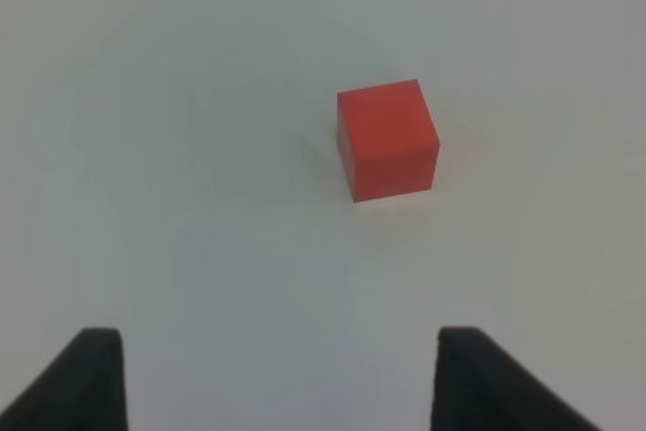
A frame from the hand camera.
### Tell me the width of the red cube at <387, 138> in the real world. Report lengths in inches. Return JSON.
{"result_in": 1.9}

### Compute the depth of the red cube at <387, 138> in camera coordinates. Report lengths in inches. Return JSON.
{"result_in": 14.3}

